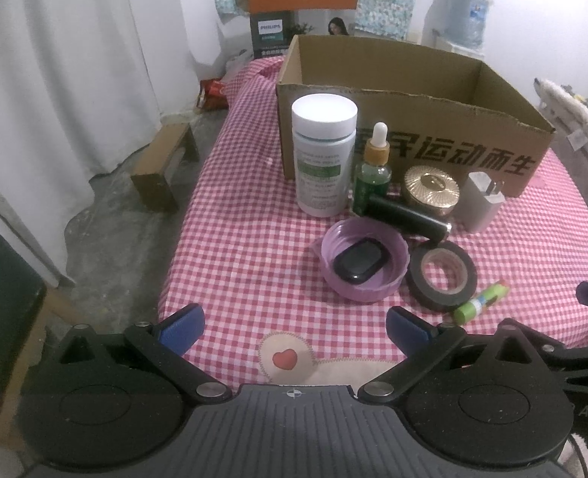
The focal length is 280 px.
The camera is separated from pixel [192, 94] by 129.5 cm.
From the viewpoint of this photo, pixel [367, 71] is 37.4 cm away.
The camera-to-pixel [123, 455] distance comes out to 3.4 cm.
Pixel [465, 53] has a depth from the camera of 120.3 cm.
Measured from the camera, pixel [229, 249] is 25.4 cm away.
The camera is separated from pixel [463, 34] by 113.7 cm.
